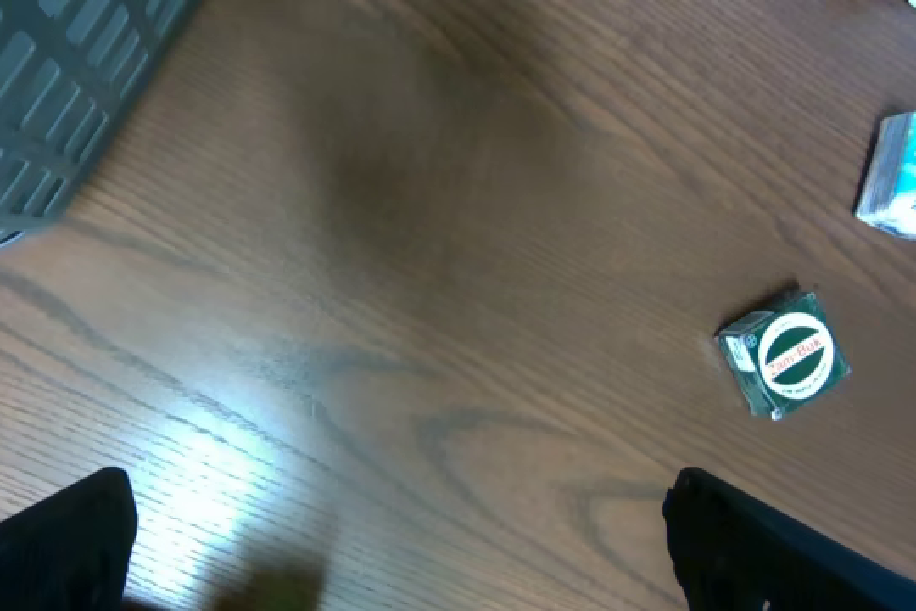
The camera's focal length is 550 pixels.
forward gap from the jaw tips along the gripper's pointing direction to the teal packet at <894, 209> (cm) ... 27.9
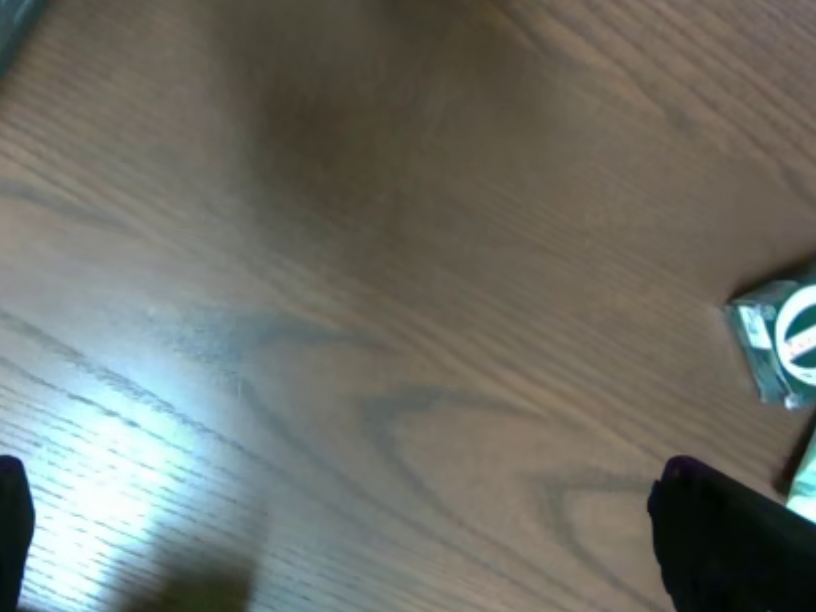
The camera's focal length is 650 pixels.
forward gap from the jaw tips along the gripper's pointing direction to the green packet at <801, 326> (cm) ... 23.2
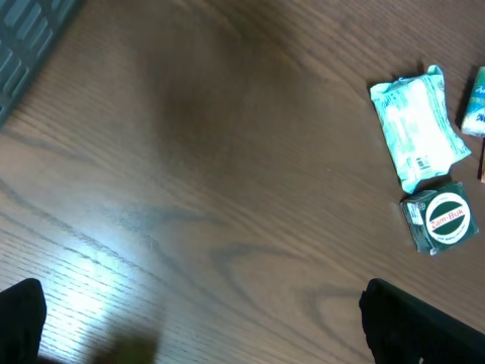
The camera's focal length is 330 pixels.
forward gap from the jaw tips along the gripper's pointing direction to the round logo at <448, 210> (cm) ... 23.5
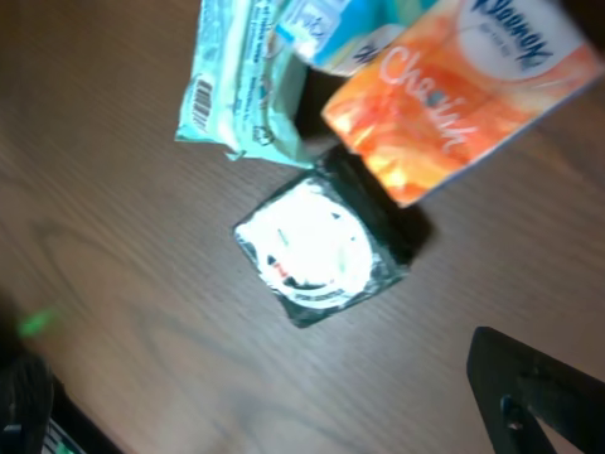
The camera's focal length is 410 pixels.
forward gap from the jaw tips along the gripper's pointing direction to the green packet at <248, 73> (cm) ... 10.0
